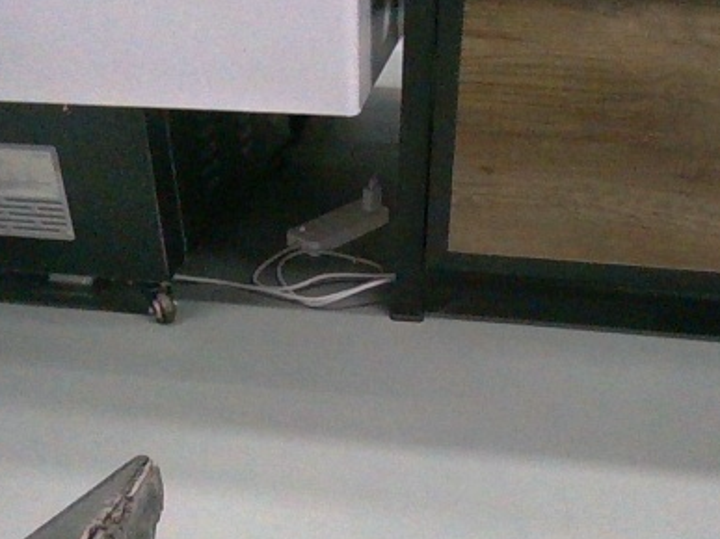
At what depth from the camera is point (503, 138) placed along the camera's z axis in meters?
0.978

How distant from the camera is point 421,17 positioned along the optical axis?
932 millimetres

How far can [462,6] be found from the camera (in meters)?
0.912

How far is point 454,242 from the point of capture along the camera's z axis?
105.2 centimetres

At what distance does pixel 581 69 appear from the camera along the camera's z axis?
926mm

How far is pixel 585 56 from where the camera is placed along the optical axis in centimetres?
91.9

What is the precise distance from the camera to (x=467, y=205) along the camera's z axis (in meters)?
1.024

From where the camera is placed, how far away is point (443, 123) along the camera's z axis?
977 millimetres
